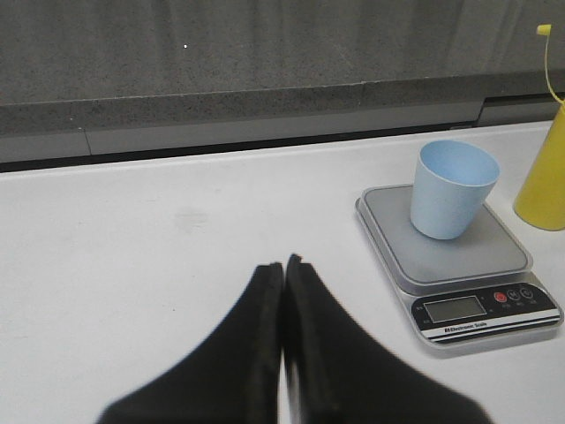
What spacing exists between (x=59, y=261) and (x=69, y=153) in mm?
182

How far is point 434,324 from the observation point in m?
0.393

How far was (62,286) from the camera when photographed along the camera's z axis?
43.1 cm

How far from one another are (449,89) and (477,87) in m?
0.045

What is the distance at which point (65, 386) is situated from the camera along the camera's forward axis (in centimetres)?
35.4

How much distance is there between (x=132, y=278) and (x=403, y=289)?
0.889ft

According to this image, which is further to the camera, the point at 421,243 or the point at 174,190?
the point at 174,190

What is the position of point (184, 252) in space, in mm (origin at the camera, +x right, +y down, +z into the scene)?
(-107, 65, 473)

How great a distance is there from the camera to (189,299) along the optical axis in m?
0.425

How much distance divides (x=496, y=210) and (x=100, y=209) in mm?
487

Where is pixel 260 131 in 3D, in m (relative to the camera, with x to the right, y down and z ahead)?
(-0.032, -0.088, 0.624)

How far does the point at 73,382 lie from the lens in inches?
14.08

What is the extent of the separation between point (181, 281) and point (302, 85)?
302 millimetres

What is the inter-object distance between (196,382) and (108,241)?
45.4 centimetres

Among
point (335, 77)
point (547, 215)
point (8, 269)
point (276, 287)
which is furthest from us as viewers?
point (335, 77)

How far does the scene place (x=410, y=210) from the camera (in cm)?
48.5

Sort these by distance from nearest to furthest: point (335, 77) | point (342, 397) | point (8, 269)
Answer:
point (342, 397)
point (8, 269)
point (335, 77)

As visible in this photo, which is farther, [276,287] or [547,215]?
[547,215]

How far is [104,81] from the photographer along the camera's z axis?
1.846 ft

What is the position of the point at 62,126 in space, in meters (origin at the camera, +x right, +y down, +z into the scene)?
(-0.273, -0.081, 0.539)

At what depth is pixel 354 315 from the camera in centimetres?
41.8

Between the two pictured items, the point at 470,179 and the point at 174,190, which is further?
the point at 174,190

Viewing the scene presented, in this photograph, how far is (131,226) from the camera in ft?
1.641
